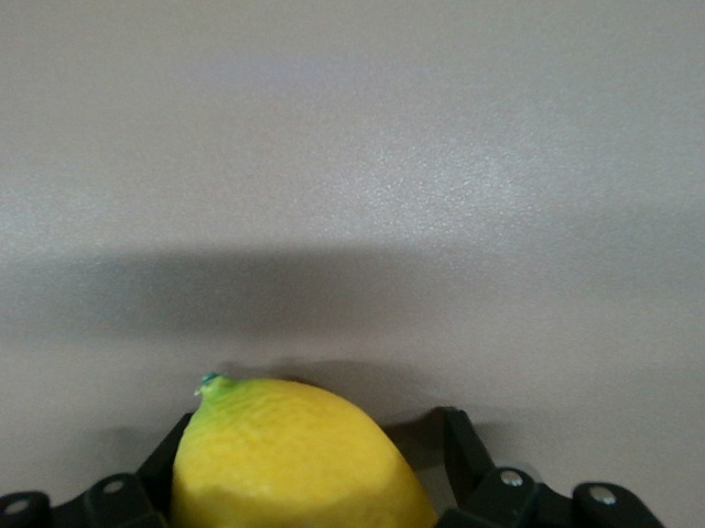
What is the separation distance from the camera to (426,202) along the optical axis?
14.6 centimetres

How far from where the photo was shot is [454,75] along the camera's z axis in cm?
14.3

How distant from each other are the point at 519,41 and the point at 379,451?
139 millimetres

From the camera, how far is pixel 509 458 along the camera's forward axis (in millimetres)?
151

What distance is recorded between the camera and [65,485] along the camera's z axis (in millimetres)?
152

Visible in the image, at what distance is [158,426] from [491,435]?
0.390 ft

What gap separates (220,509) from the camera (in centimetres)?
10.3

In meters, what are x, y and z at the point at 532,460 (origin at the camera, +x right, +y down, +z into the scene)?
(0.063, 0.070, 0.151)

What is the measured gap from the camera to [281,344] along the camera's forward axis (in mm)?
149

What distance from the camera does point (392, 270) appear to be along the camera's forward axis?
0.482 feet

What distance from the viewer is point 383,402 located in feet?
0.49

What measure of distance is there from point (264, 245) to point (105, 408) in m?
0.08

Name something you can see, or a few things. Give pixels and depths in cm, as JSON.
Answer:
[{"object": "yellow lemon", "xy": [292, 455], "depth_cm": 10.9}]

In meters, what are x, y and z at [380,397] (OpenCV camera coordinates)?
(0.009, 0.047, 0.150)

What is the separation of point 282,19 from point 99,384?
0.14 m
